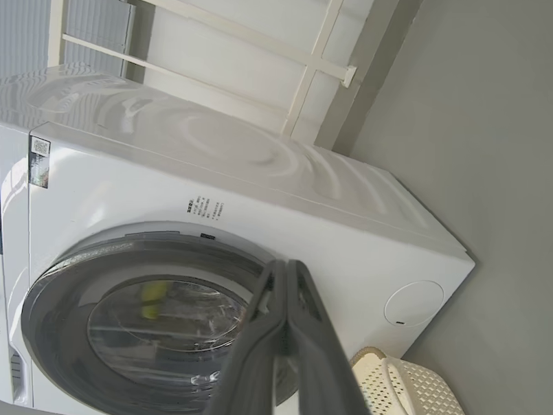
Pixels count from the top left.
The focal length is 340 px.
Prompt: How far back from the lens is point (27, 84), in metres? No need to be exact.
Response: about 0.50 m

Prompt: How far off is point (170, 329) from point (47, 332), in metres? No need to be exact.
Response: about 0.19 m

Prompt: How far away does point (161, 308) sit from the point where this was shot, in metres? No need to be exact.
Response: about 0.56 m

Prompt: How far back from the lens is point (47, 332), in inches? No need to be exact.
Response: about 19 in

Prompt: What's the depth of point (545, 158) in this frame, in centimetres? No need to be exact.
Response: about 48 cm

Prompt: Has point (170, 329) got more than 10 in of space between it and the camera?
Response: yes

